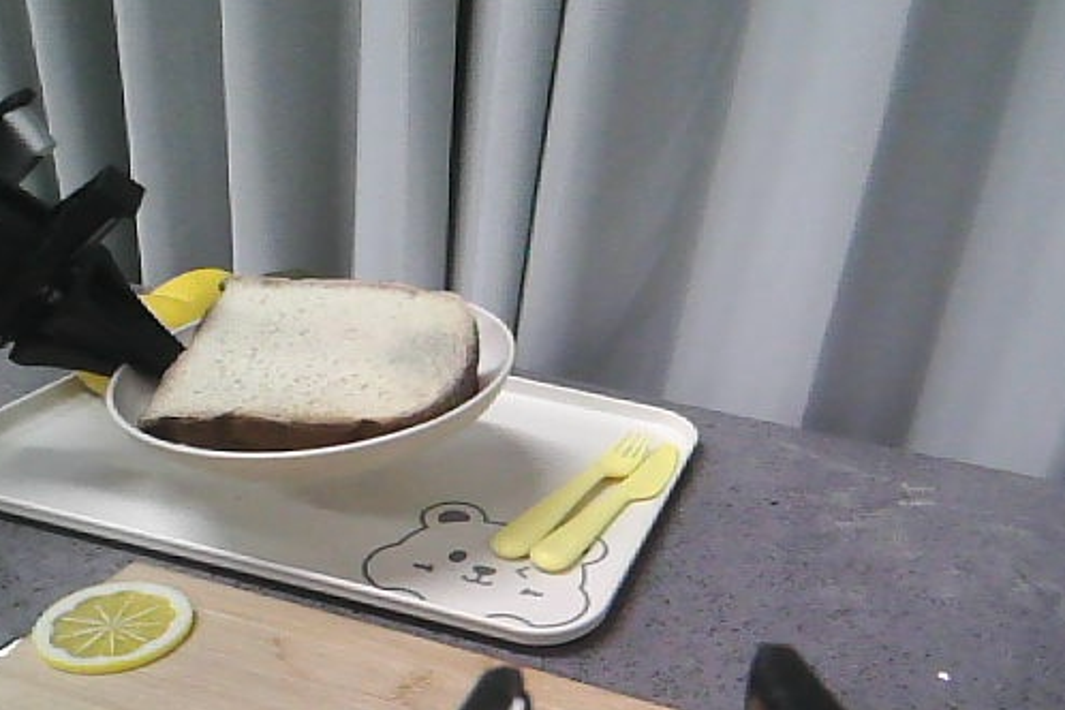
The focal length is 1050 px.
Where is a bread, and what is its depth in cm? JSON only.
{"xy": [296, 364], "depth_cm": 50.2}
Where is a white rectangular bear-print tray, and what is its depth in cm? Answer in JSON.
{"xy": [390, 537], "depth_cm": 54.4}
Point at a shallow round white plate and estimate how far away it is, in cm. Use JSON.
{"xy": [129, 388], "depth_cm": 50.9}
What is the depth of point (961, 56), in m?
0.65
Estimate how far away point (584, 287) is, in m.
0.75
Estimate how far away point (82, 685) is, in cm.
40.6
